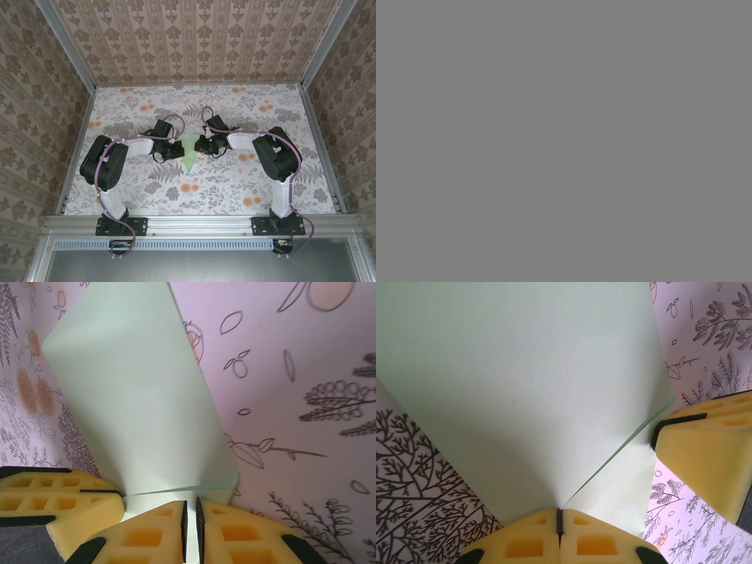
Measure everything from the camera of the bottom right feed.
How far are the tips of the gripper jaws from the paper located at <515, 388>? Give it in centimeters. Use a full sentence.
Measured at the fingertips, my distance to the paper located at <515, 388> is 5.3 centimeters.
